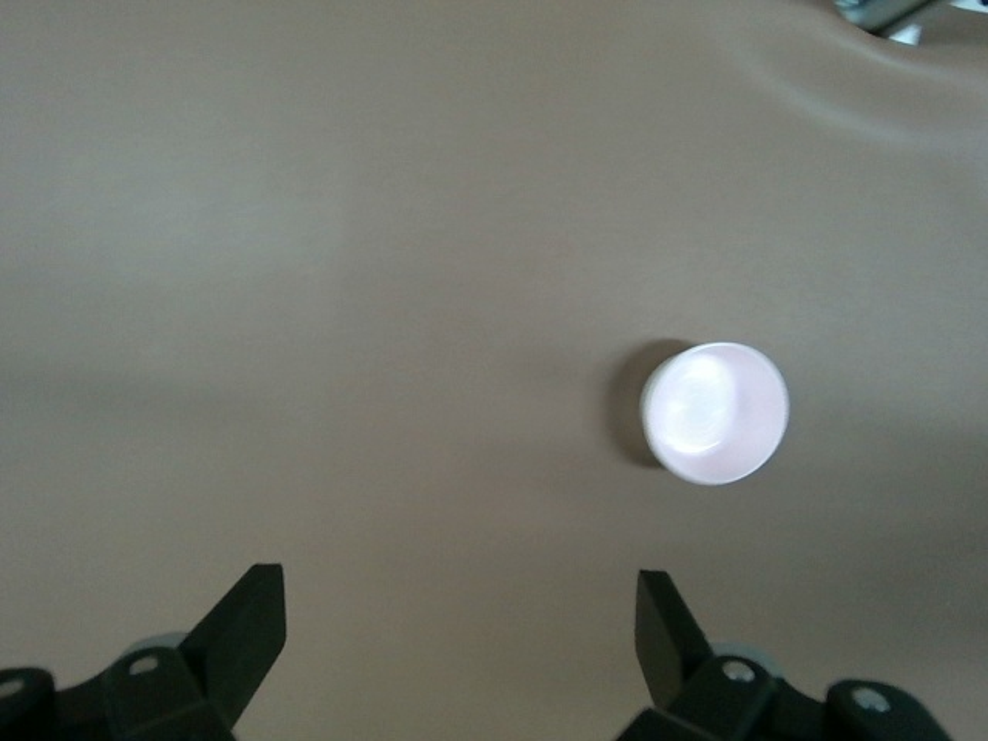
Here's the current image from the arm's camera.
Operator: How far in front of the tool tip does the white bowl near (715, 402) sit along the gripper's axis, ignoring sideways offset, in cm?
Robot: About 36.4 cm along the axis.
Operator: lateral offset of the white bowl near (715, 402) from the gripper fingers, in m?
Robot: Estimate: 0.200 m right.
